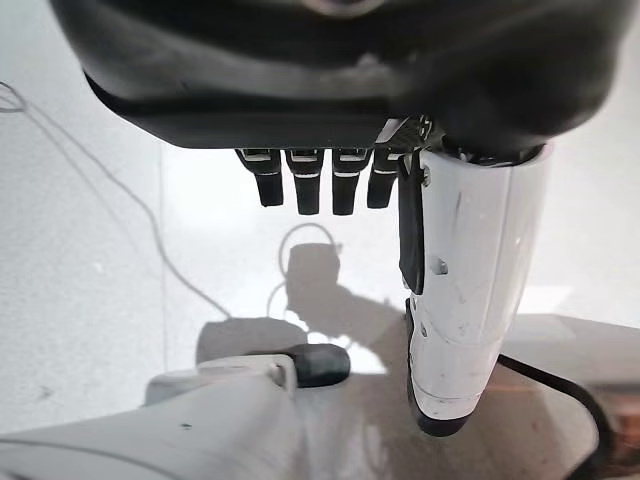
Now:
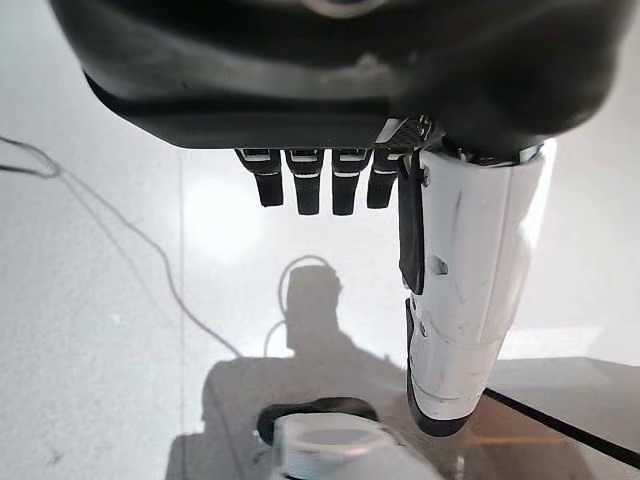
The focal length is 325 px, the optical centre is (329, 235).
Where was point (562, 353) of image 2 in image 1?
[530, 309]
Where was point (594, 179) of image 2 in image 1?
[582, 139]
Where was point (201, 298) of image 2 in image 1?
[182, 249]
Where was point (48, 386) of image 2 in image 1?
[35, 329]
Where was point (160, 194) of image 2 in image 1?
[139, 143]
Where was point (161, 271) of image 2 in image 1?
[142, 222]
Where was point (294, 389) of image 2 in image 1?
[272, 336]
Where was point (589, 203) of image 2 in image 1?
[574, 163]
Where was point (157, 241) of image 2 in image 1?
[137, 191]
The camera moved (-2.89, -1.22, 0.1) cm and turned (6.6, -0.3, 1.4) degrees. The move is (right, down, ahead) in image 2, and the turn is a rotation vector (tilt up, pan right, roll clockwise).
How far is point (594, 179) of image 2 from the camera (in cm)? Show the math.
In image 1: (582, 139)
Lens distortion: small
With the camera's turn undone = (582, 139) rotated by (-6.6, 0.3, -1.4) degrees = (576, 172)
Shift in x = 576 − 594 = -18 px
Pixels from centre = 576 − 329 = 247 px
Depth = (focal length × move right − pixels from centre × move ahead) ÷ shift = (325 × (-2.89) − 247 × 0.1) ÷ (-18) = (-939.25 − 24.7) ÷ (-18) = -963.95 ÷ (-18) = 53.6 cm
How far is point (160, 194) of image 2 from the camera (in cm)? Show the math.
In image 1: (139, 143)
Lens distortion: small
With the camera's turn undone = (139, 143) rotated by (-6.6, 0.3, -1.4) degrees = (144, 187)
Shift in x = 144 − 160 = -16 px
Pixels from centre = 144 − 329 = -185 px
Depth = (focal length × move right − pixels from centre × move ahead) ÷ shift = (325 × (-2.89) − (-185) × 0.1) ÷ (-16) = (-939.25 − (-18.5)) ÷ (-16) = -920.75 ÷ (-16) = 57.5 cm
